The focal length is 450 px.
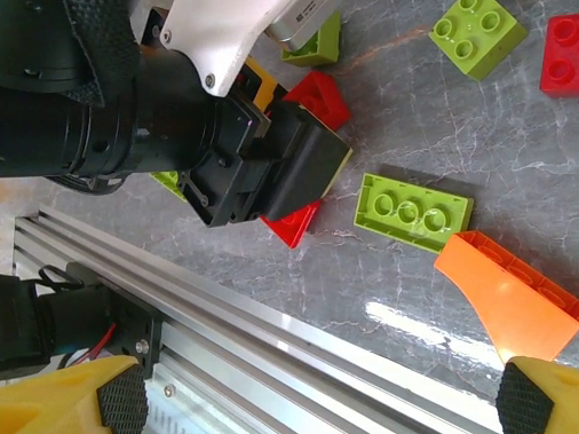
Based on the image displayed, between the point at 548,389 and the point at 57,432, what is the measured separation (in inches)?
3.04

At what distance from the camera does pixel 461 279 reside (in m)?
0.20

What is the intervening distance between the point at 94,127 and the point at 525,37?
0.20 m

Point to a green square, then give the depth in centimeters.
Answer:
(478, 28), 20.3 centimeters

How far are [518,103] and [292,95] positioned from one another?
0.439 feet

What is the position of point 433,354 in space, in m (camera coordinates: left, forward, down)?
(-0.080, 0.245, 0.076)

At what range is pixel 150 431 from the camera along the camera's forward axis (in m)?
0.45

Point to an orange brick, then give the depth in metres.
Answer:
(509, 298), 0.186 metres

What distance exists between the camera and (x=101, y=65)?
0.14m

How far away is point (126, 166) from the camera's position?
0.19m

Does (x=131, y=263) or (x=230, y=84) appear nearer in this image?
(x=230, y=84)

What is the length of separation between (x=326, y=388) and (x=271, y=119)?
0.616ft

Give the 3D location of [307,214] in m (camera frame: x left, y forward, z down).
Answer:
(-0.011, 0.278, -0.002)

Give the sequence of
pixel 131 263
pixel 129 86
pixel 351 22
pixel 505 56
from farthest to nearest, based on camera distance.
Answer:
pixel 131 263 → pixel 351 22 → pixel 505 56 → pixel 129 86

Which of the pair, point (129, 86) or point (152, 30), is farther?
point (152, 30)

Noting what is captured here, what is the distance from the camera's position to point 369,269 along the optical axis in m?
0.27

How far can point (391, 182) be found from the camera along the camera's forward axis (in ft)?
0.81

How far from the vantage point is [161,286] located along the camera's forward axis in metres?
0.44

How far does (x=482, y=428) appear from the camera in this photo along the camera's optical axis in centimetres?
22.8
